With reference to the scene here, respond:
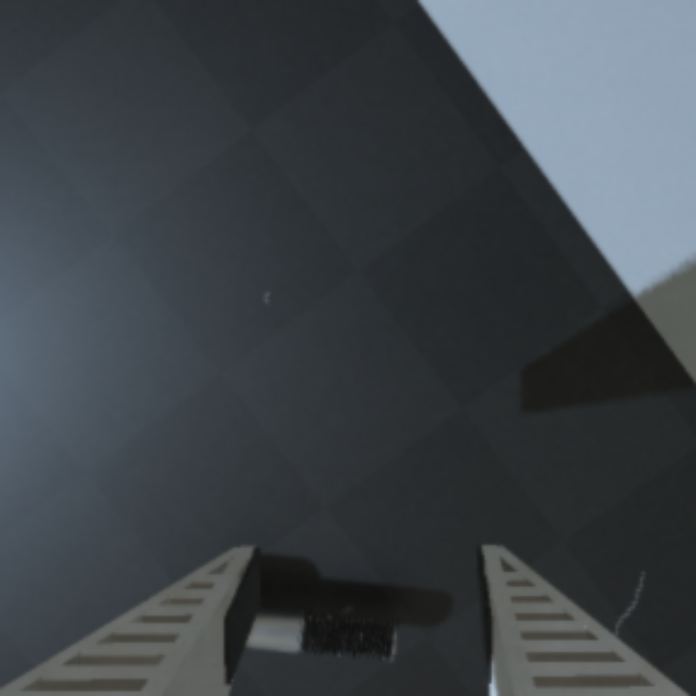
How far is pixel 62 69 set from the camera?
18.8cm

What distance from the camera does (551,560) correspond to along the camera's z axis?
204 mm

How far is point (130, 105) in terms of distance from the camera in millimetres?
188

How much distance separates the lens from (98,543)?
0.711 ft

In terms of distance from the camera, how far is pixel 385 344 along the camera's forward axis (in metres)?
0.195

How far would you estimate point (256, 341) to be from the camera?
0.653 ft

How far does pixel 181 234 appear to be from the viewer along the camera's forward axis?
195 mm

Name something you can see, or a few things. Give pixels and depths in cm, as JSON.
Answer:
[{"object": "bolt", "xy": [320, 633], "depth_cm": 20.2}]

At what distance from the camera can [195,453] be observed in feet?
0.682
